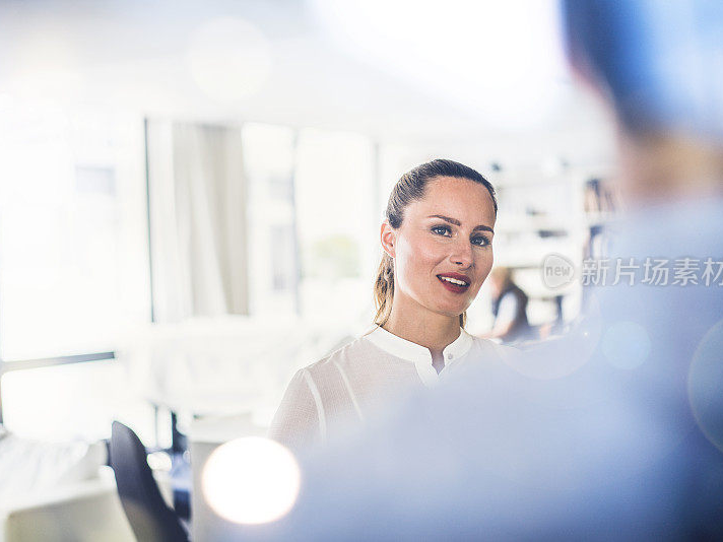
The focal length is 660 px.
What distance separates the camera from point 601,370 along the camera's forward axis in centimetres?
65

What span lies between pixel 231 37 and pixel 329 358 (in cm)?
291

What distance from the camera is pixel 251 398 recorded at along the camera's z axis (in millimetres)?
3907

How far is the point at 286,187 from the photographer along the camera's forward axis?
6294 mm

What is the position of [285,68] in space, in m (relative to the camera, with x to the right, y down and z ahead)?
(-0.46, -1.23, 4.01)

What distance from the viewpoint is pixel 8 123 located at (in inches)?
179

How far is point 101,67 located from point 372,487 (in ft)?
12.4

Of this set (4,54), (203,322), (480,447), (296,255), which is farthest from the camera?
(296,255)

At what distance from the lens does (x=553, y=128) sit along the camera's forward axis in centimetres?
581

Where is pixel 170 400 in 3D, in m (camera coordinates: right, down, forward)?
(-1.12, 0.75, 3.86)

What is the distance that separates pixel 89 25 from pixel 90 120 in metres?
2.04

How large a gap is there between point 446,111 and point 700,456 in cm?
482

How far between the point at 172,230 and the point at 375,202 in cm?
247

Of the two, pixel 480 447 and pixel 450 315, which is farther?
pixel 450 315

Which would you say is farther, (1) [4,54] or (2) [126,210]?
(2) [126,210]

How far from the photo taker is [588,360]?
2.13 feet

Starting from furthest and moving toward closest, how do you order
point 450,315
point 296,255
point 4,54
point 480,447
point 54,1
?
point 296,255 → point 4,54 → point 54,1 → point 450,315 → point 480,447

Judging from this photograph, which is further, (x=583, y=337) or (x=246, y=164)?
(x=246, y=164)

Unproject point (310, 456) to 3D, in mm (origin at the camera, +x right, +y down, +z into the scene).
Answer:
(-58, 210, 749)

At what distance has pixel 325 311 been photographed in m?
6.71

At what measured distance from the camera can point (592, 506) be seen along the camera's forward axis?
652 millimetres

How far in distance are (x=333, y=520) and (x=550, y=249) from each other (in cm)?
548

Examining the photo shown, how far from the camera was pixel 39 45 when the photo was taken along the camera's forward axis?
3.35 metres
